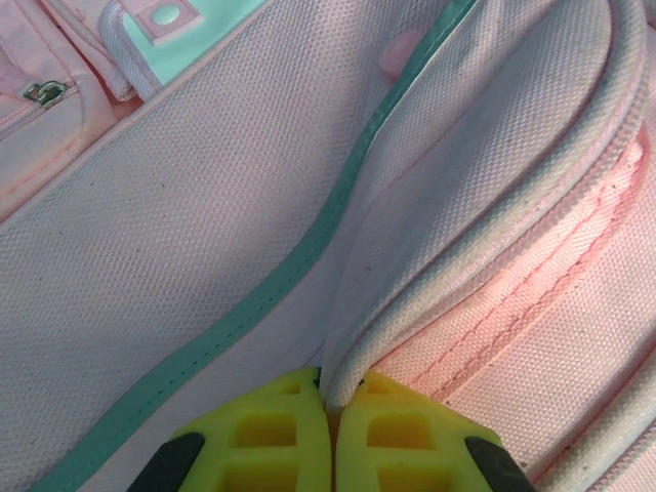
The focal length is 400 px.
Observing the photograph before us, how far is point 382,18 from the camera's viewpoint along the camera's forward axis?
0.468 feet

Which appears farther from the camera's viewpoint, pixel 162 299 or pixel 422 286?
pixel 162 299

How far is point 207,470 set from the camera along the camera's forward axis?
5.4 cm

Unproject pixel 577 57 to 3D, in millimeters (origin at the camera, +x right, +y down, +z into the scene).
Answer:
(52, -39, 83)

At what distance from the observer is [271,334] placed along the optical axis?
4.82 inches

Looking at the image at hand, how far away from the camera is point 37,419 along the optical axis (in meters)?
0.12

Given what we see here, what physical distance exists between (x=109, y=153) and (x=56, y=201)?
0.080 ft

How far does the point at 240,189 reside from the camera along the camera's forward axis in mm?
135

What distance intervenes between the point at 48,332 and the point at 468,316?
128 millimetres

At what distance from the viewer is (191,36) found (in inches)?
6.32

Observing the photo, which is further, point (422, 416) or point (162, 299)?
point (162, 299)

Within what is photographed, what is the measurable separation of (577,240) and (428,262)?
1.85 inches

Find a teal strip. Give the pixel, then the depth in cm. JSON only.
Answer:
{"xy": [256, 297], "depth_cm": 12.9}

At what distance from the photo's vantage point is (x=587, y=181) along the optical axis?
0.279 ft

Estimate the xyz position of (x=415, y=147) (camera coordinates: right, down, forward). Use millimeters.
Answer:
(24, -27, 109)

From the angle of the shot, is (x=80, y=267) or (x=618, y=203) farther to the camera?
(x=80, y=267)

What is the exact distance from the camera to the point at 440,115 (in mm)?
109

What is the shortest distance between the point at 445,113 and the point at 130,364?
0.395 feet
